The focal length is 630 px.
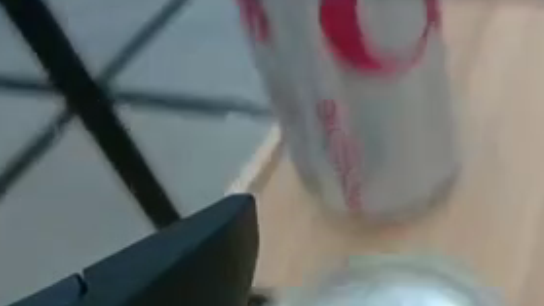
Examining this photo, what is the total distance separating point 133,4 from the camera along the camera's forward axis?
2326 millimetres

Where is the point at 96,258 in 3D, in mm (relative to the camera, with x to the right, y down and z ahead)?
(-361, 222, 1482)

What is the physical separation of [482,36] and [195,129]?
143.9cm

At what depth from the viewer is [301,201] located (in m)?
0.25

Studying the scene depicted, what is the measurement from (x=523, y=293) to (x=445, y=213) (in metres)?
0.04

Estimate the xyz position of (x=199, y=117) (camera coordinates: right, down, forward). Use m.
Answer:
(-0.180, -0.095, 1.749)

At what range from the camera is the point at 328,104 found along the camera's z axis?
19.7 cm

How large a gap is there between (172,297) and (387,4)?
11.6 centimetres

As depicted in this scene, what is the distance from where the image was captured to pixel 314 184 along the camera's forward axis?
23.5 cm

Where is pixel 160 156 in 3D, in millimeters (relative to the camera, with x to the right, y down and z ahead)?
(-264, 7, 1671)

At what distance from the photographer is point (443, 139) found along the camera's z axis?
216 millimetres

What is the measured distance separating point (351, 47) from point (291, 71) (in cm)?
2.2

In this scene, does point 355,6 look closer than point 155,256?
No

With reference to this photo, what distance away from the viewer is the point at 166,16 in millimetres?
2196

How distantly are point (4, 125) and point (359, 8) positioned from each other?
1.95m

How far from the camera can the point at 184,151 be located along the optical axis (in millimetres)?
1664

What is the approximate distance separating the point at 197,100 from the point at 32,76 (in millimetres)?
625

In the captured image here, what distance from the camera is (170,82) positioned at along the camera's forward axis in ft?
6.25

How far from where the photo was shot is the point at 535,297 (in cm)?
19.0
